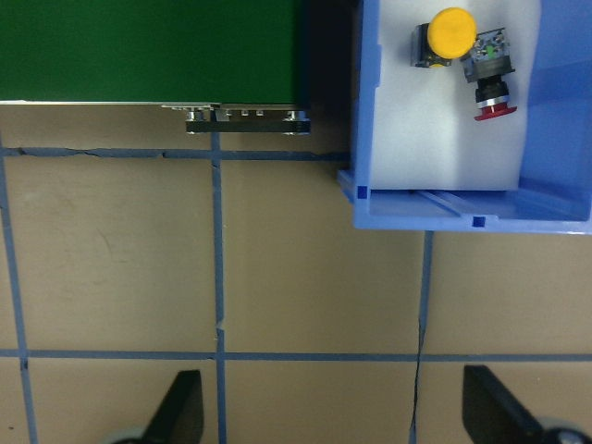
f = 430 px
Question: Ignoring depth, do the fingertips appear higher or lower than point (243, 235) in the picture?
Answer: lower

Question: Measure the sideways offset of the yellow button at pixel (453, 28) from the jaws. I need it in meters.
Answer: 0.111 m right

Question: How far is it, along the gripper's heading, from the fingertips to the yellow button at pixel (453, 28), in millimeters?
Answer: 204 mm

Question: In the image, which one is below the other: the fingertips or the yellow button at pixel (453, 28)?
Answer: the fingertips

